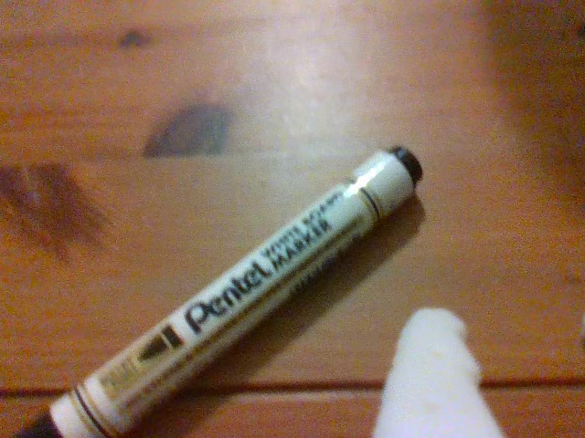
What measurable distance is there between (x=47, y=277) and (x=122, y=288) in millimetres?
30

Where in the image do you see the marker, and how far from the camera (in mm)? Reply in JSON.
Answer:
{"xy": [248, 296], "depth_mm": 70}

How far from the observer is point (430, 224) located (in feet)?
0.274

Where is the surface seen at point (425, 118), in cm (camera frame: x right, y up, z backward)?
(5.7, 4.1, -9.1)

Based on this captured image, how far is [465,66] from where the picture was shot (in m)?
0.095

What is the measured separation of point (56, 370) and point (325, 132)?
133mm

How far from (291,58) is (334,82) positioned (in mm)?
22

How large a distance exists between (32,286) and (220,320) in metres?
0.078

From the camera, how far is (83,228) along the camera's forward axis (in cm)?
8.7

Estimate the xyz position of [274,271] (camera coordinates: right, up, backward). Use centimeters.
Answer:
(-0.4, -1.7, -7.2)

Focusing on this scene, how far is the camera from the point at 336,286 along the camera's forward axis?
3.15 inches

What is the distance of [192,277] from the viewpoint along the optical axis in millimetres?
83

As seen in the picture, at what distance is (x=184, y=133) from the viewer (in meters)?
0.093

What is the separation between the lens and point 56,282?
0.274 ft

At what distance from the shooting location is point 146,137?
93mm
